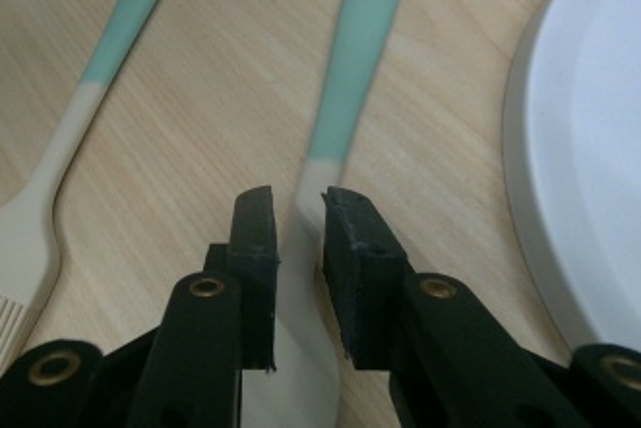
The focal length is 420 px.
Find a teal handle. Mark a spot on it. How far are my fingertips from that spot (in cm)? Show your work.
Where the fingertips would meet: pixel (295, 219), depth ≈ 11.2 cm
Teal handle: pixel (353, 76), depth ≈ 12.6 cm
Forward = object depth − fingertip depth = 12.6 − 11.2 = 1.4 cm
Right of the fingertips ≈ 1.8 cm
Down from the fingertips ≈ -4.2 cm
Total distance = √(forward² + right² + down²) = √(1.4² + 1.8² + (-4.2)²) = 4.8 cm
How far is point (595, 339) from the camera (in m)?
0.10
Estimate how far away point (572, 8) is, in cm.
12.1
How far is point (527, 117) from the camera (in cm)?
11.3
